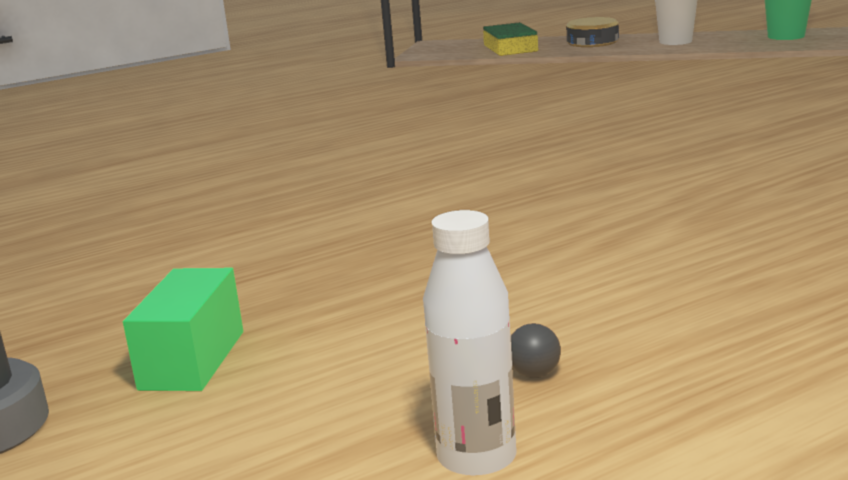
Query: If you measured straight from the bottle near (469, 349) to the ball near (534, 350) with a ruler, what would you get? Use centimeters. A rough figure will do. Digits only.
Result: 12
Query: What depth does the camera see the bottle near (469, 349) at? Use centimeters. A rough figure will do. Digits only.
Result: 53
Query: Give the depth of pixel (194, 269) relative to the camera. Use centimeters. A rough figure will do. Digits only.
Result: 74
